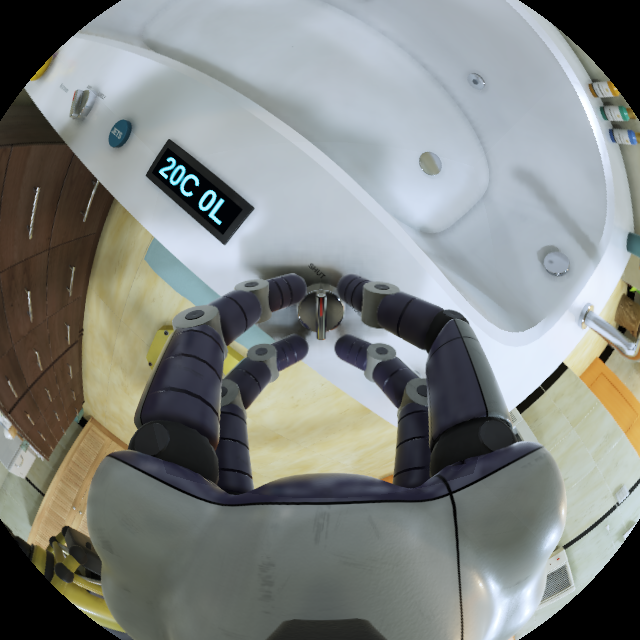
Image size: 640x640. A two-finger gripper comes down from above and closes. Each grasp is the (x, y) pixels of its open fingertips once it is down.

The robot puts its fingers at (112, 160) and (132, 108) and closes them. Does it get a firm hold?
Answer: Yes

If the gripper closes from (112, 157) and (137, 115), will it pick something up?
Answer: Yes

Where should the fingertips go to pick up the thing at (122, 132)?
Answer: [[112, 156], [131, 111]]

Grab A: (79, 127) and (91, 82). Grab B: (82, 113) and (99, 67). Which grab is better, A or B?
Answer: A

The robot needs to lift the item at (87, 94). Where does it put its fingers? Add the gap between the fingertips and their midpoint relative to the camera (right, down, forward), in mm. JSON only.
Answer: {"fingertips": [[79, 128], [93, 81]], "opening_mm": 75, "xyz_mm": [-304, -281, 70]}

